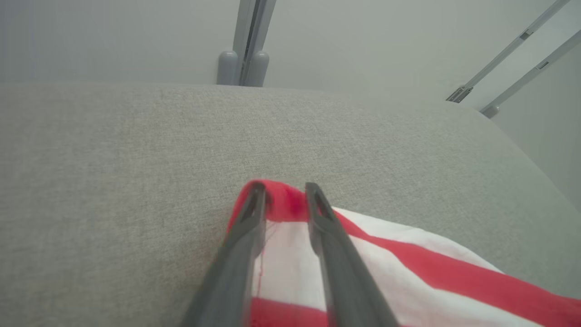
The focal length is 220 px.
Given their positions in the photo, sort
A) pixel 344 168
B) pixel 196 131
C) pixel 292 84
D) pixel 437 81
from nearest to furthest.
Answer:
pixel 196 131
pixel 344 168
pixel 292 84
pixel 437 81

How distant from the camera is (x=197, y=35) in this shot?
0.415 m

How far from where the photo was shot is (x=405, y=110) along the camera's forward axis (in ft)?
1.037

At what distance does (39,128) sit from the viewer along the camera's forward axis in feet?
0.414

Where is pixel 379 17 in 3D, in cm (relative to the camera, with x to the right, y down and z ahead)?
(21.9, -33.3, 53.4)

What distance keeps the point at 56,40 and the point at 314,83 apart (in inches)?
21.25

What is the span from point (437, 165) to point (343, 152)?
0.414 feet

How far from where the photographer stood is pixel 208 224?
0.121 meters

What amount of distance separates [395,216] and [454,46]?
805mm

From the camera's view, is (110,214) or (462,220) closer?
(110,214)

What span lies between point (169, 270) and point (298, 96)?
0.195m

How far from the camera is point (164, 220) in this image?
0.377 feet

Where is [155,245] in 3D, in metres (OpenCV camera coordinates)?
(-0.063, 0.043, 0.107)

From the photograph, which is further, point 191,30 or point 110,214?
point 191,30

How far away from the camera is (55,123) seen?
0.432 ft

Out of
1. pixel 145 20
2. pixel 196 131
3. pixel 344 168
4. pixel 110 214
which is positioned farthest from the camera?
pixel 145 20

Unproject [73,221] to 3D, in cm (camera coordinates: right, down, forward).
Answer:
(-10.0, 3.1, 10.1)

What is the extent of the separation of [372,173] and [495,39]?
93.5cm

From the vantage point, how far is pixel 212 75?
19.76 inches

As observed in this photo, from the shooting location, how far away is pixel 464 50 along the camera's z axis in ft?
2.410

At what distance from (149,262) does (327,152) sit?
142mm

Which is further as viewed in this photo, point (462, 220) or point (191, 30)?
point (191, 30)

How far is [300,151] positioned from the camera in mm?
182
